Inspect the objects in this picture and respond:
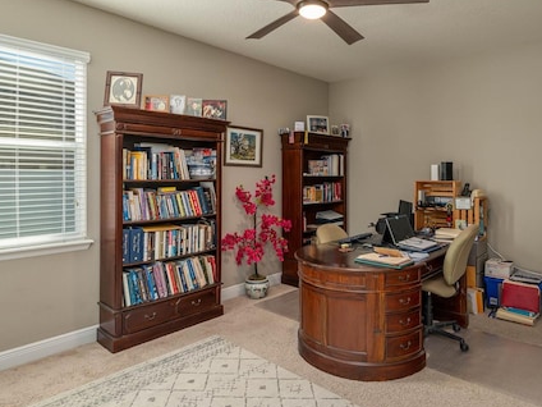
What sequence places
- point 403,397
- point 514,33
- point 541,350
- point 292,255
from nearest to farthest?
point 403,397
point 541,350
point 514,33
point 292,255

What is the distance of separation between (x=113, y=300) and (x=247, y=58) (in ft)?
9.77

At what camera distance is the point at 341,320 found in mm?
2603

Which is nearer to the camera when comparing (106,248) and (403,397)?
(403,397)

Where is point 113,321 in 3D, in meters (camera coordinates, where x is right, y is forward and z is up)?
(-1.25, 3.24, -0.94)

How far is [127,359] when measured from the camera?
10.1 feet

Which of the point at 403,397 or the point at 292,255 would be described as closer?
the point at 403,397

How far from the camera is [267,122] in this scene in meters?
4.74

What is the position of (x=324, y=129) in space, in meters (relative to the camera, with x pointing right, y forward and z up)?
(0.73, 4.98, 0.99)

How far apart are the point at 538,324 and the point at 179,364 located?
10.5ft

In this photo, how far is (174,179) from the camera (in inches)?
138

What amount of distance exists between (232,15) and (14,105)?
72.3 inches

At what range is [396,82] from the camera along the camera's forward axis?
186 inches

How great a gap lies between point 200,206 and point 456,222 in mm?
2617

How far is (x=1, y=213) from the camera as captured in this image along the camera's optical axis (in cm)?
298

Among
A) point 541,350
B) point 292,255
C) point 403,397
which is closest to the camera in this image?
point 403,397

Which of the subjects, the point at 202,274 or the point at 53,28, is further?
the point at 202,274

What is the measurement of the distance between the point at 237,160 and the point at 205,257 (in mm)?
1244

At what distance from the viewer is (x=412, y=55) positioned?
4172mm

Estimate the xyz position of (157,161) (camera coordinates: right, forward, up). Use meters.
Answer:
(-0.97, 3.42, 0.37)

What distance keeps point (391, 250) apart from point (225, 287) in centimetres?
229

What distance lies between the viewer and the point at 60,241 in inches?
128

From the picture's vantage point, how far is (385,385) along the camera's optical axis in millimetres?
2495
